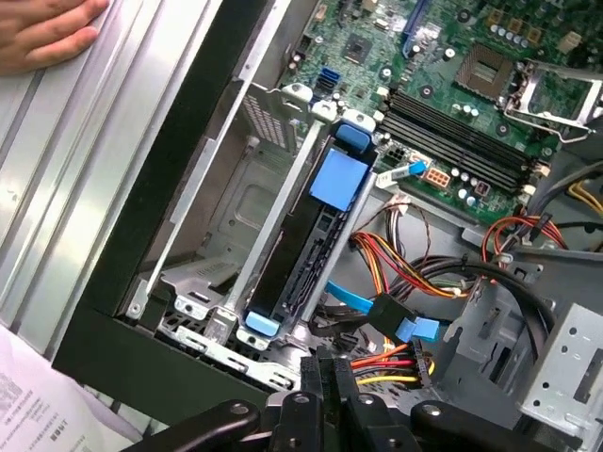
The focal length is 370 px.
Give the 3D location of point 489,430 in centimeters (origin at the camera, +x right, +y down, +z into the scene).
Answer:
(5.0, 5.3, 9.7)

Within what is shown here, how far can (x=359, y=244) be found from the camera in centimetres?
32.2

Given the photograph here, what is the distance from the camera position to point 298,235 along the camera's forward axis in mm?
195

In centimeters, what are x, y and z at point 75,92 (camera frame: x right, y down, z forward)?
(-21.4, -13.1, 35.0)

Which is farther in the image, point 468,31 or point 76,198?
point 76,198

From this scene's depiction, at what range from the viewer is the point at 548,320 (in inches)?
9.01

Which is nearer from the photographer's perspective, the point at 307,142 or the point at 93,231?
the point at 307,142

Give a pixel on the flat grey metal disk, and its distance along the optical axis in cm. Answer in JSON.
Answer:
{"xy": [316, 247], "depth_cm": 19.5}

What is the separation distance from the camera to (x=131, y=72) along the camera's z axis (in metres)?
0.350

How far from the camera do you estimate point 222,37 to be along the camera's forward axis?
0.173 meters

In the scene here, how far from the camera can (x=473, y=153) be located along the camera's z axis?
0.328 metres

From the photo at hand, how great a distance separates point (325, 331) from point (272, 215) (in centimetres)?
12.9

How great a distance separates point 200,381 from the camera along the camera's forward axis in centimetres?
17.7

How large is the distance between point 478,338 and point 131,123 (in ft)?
1.172

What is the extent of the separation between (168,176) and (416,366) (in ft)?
0.480

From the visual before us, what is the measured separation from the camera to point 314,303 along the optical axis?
20.2 centimetres

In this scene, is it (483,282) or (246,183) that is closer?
(483,282)

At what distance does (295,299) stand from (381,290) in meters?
0.105
